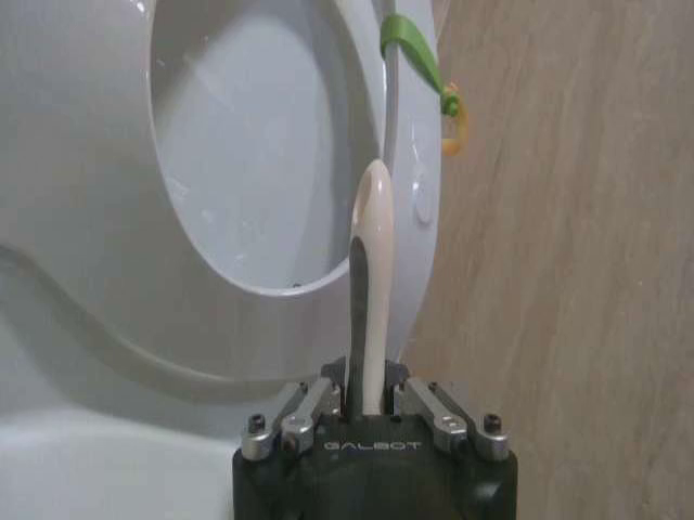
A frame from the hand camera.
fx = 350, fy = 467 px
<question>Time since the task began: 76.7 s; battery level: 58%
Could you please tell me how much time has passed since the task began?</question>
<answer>76.7 s have passed since the task began.</answer>
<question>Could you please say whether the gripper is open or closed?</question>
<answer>The gripper is closed around a pale handle with a grey strip.</answer>
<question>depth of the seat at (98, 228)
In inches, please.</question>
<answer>8.2 inches</answer>
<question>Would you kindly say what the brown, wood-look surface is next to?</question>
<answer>The brown, wood-look surface is next to the white toilet.</answer>
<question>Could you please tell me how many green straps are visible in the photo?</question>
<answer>There is one green strap visible.</answer>
